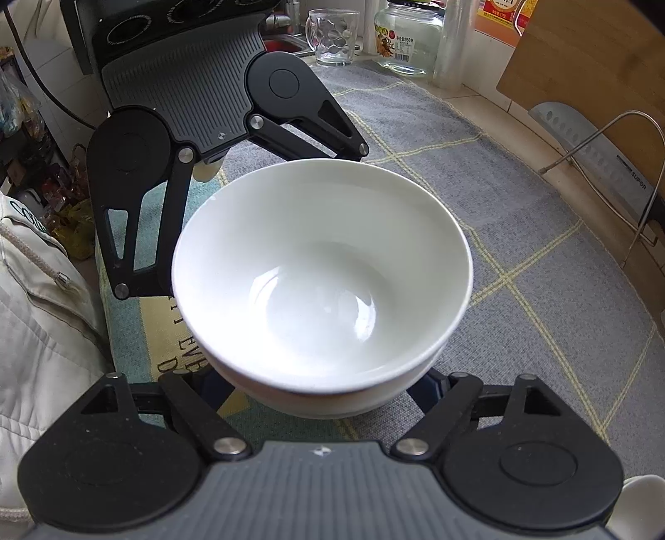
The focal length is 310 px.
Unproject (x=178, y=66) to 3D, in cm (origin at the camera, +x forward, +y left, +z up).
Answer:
(10.6, 6.7, 10.1)

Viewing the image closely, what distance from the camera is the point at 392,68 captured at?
1.318ft

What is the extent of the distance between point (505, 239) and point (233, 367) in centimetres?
24.0

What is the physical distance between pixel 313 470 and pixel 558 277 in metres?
0.260

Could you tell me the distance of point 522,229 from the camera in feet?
0.763

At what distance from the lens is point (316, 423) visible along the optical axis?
16.0 centimetres

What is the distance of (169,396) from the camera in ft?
0.245

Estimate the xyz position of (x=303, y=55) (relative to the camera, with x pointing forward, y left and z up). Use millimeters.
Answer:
(441, 32, 409)

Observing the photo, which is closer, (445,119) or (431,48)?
(445,119)

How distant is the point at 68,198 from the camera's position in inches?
47.32

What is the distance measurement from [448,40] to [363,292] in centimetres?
43.7

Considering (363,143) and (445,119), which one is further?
(445,119)

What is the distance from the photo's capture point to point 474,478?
0.044 m

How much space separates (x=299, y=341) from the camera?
0.130 meters

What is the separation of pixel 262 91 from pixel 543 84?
1.089 feet

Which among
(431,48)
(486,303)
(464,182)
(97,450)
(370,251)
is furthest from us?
(431,48)

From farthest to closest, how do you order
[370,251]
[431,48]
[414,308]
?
[431,48] → [370,251] → [414,308]

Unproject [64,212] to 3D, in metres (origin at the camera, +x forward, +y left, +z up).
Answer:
(1.158, 1.336, 0.372)

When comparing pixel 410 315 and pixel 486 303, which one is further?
pixel 486 303

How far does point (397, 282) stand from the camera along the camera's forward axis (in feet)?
0.433

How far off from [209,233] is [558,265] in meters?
0.272

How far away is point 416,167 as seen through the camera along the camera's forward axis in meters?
0.270

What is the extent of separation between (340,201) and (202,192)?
167 millimetres
